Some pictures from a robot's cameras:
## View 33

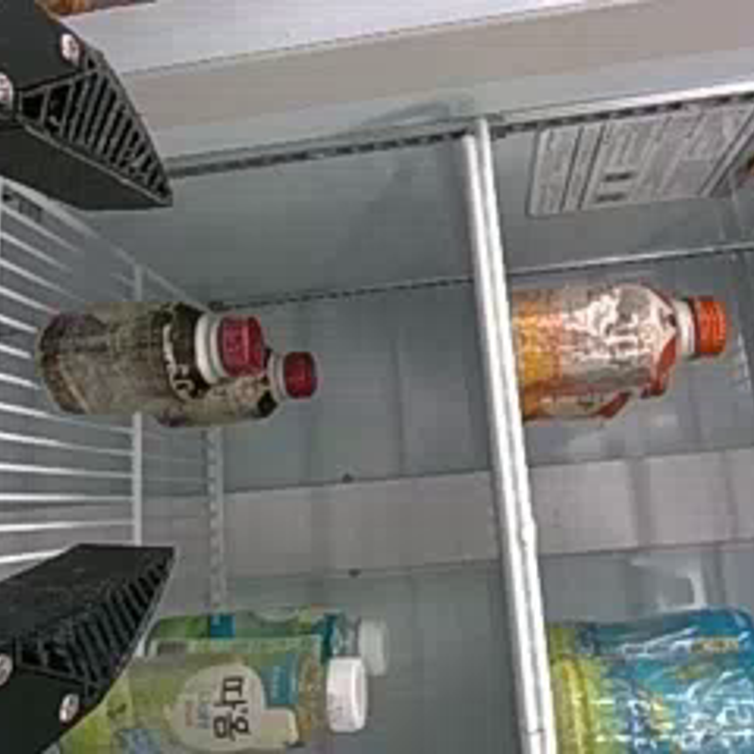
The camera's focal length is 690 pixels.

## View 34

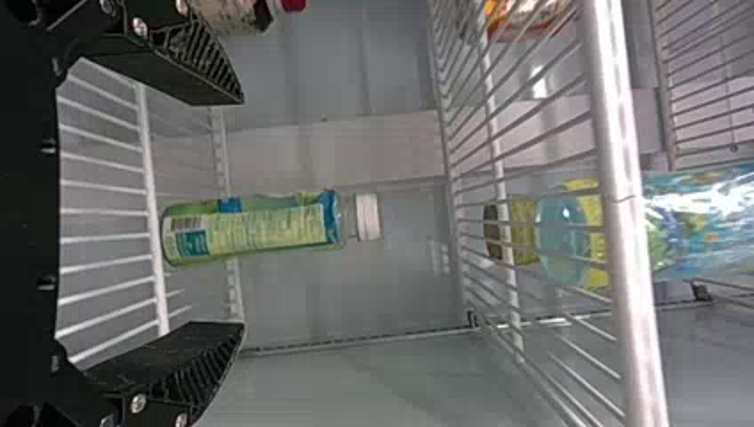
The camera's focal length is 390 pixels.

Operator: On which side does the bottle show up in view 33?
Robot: left
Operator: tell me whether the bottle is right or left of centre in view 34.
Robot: left
